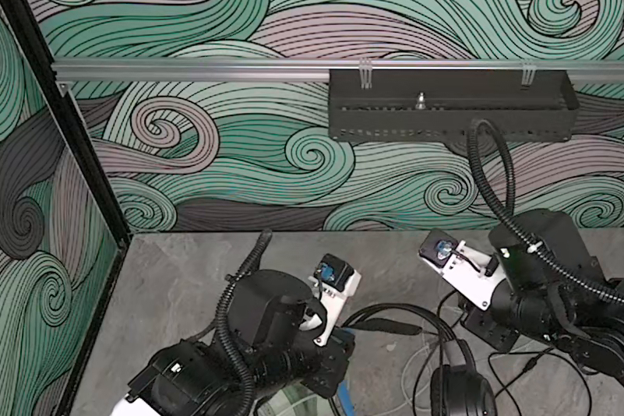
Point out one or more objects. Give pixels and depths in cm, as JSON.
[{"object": "aluminium horizontal rail", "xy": [77, 71], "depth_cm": 96.8}]
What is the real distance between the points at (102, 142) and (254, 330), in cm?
81.5
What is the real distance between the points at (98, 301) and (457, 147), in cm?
80.9
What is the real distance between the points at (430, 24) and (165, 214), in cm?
69.1
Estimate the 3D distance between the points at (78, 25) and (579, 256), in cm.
90.2
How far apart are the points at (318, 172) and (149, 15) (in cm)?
41.4
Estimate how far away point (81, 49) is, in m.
0.969
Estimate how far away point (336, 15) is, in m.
0.924
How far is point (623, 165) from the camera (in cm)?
118.2
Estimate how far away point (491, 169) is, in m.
1.177
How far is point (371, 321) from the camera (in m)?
0.700
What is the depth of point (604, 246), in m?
1.238
